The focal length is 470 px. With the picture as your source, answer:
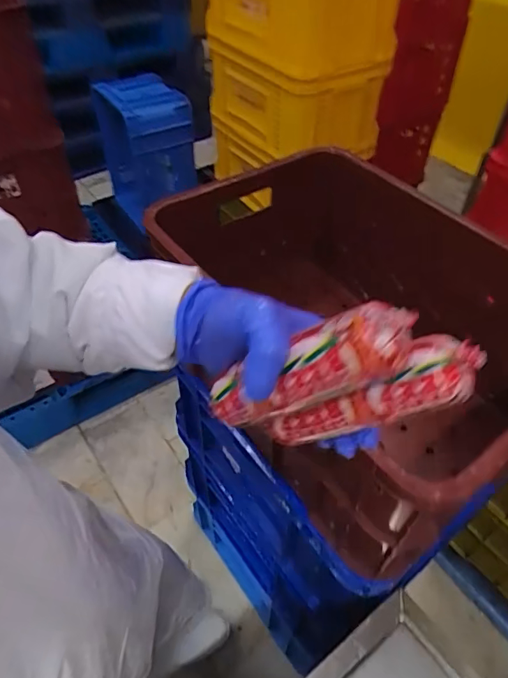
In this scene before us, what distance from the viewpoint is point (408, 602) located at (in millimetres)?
570

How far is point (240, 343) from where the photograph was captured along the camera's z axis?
28.8 cm

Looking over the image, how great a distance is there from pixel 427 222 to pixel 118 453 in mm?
1113

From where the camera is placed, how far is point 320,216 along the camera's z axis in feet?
2.448

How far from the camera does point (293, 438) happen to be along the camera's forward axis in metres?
0.320

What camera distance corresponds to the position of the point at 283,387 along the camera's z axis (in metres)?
0.274

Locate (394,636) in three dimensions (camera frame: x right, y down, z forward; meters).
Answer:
(0.157, 0.333, 0.529)

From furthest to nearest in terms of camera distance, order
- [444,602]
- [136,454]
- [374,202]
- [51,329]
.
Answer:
1. [136,454]
2. [444,602]
3. [374,202]
4. [51,329]

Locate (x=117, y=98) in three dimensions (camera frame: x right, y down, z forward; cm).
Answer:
(-52.0, -91.8, 180.9)

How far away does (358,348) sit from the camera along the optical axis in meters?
0.246

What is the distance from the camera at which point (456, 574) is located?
1179mm

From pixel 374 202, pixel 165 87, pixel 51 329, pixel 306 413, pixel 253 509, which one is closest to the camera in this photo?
pixel 306 413

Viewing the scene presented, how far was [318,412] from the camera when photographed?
300 mm

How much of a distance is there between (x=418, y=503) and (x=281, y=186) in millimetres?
482

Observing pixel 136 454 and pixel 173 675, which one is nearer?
pixel 173 675

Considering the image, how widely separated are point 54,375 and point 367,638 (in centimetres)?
109.7

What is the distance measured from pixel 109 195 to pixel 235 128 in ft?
2.905

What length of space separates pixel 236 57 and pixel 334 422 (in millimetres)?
1266

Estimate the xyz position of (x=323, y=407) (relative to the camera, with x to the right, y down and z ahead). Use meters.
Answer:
(0.044, 0.043, 0.295)

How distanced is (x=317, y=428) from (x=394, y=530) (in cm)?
22.7

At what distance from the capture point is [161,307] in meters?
0.337

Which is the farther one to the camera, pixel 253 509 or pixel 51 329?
pixel 253 509

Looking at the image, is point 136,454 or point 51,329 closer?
point 51,329
